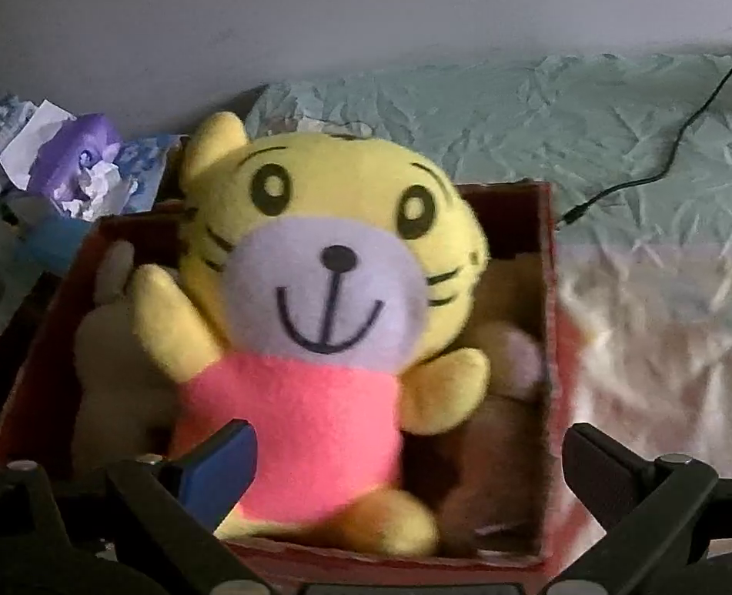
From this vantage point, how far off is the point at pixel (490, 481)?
20.0cm

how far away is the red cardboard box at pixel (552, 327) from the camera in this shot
22.0cm

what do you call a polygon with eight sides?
a polygon with eight sides is called an octagon.

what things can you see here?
a yellow tiger plush and other soft toys in a red box, a black cable, wrinkled fabric, some crumpled paper and a purple item.

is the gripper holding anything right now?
no, it looks open and empty

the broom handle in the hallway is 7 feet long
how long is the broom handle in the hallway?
the broom handle in the hallway is 7 feet long.

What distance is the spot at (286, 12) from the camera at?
58.6cm

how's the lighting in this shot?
pretty dim, with shadows in the box

